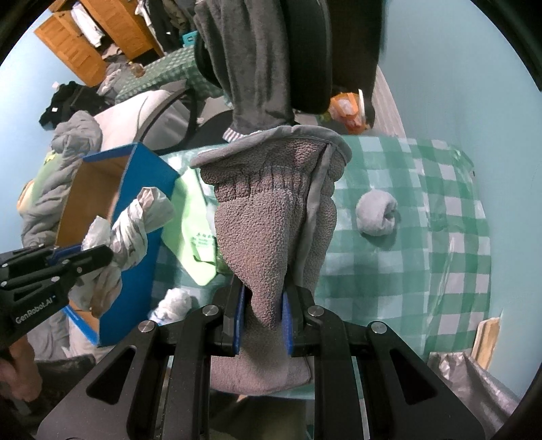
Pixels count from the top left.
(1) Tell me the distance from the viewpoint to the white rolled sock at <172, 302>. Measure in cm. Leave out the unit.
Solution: 25
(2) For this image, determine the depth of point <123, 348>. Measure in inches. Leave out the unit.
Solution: 2
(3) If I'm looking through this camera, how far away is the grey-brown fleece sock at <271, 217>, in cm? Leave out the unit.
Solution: 9
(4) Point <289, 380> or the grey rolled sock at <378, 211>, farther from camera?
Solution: grey rolled sock at <378, 211>
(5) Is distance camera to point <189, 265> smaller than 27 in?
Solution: yes
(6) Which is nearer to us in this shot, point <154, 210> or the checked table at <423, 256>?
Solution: point <154, 210>
